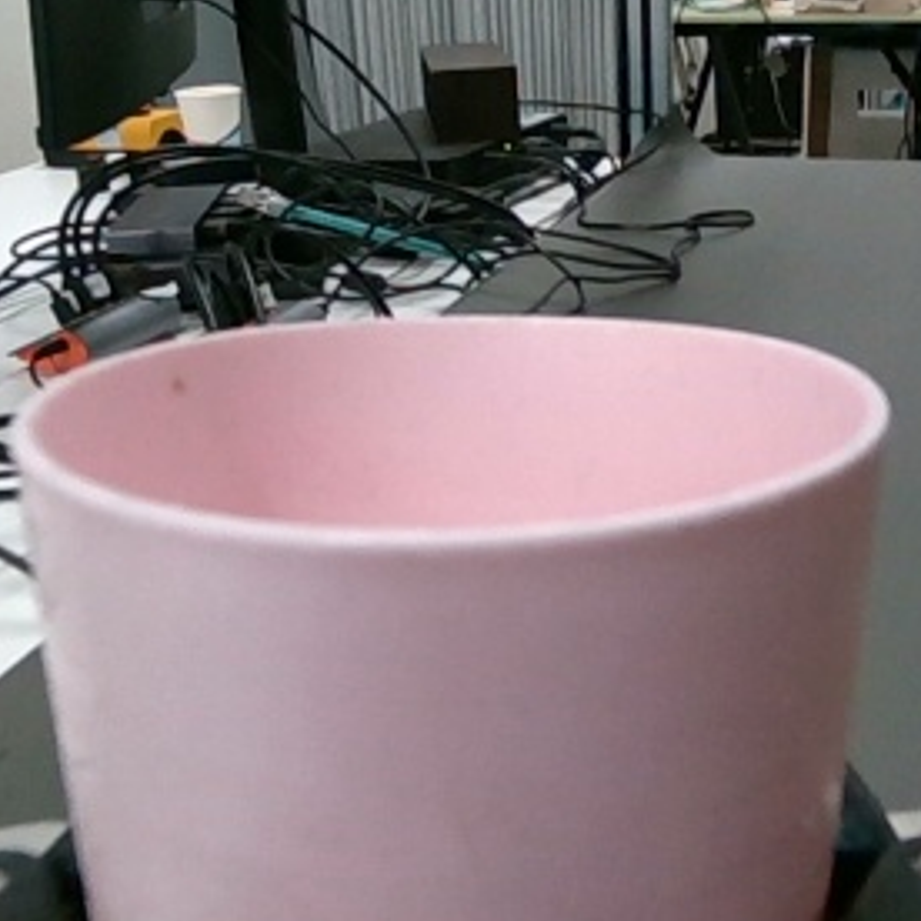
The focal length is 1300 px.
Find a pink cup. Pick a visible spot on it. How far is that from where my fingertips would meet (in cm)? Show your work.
Where the fingertips would meet: pixel (507, 793), depth ≈ 16.4 cm
Pink cup: pixel (455, 622), depth ≈ 7.5 cm
Ahead = object depth − fingertip depth = 7.5 − 16.4 = -8.9 cm
Right of the fingertips ≈ 0.3 cm
Down from the fingertips ≈ -4.4 cm
Distance = √(ahead² + right² + down²) = √((-8.9)² + 0.3² + (-4.4)²) = 9.9 cm
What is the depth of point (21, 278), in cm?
96.8
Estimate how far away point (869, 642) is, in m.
0.474
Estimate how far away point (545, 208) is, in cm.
112.0
